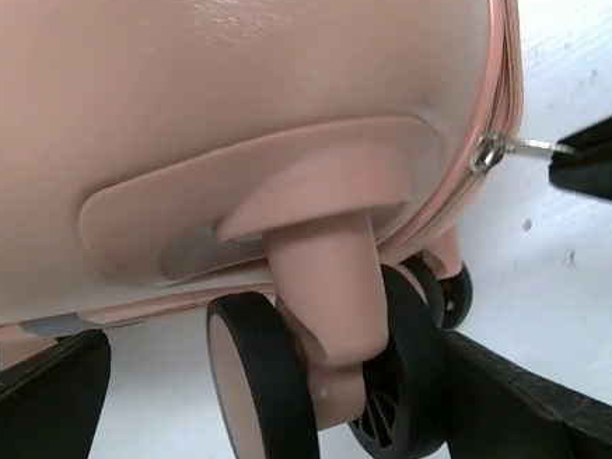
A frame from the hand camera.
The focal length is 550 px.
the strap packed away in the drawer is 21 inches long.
**Which of the two, the surface at <125, 241> or the surface at <562, 161>, is further from the camera?**
surface at <562, 161>

**How far into the scene is the twin black wheel @ <256, 405>, counting from the camera, in centimetres?**
11.5

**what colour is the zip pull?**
the zip pull is a shiny silver.

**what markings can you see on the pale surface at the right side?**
small dark specks

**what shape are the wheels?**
round

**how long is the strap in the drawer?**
21 inches

